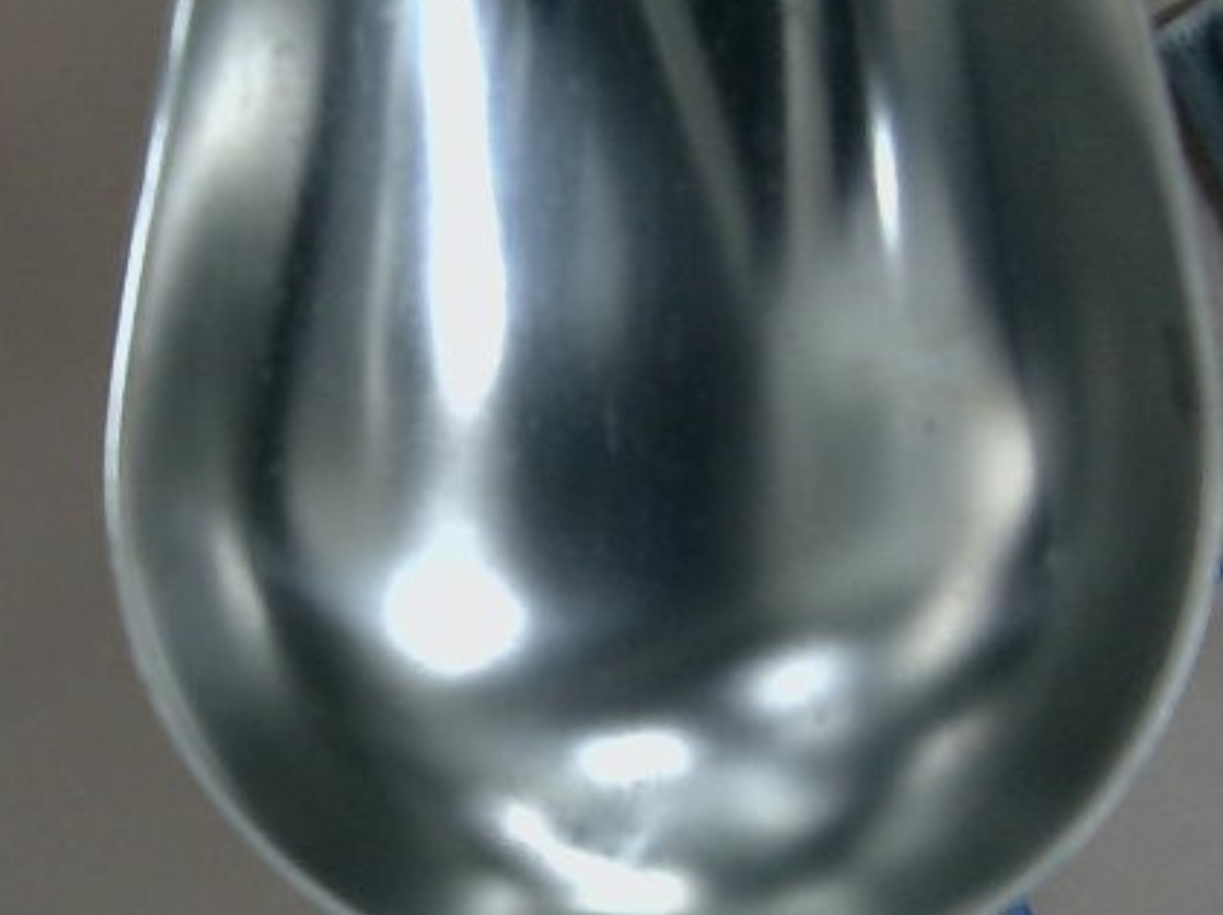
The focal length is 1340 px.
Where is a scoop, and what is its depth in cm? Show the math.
Position in the image: (663, 501)
Edges: (137, 653), (1192, 653)
Apparent size = 1192 - 137 = 1055 px
Actual size ≈ 11.5 cm
Distance from the camera = focal length × actual size / apparent size = 1340 × 11.5 / 1055 = 14.6 cm
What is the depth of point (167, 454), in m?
0.152
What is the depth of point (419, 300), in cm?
14.7
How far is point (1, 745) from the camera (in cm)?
35.1
